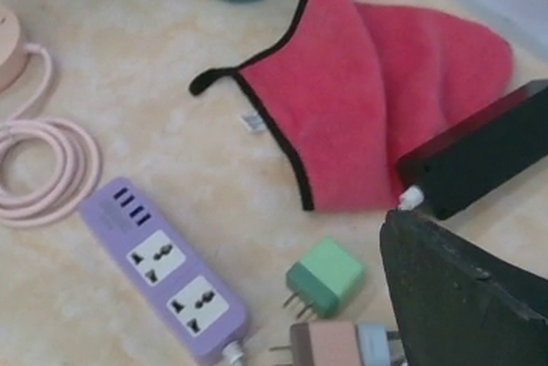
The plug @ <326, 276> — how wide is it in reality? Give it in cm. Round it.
Around 4 cm, I'd say.

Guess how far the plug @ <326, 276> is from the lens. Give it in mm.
It's roughly 480 mm from the lens.

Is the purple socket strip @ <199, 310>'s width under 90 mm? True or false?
true

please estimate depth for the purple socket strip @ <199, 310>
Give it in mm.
Its depth is about 472 mm.

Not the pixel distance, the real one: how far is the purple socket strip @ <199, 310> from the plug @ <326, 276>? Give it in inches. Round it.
~4 in

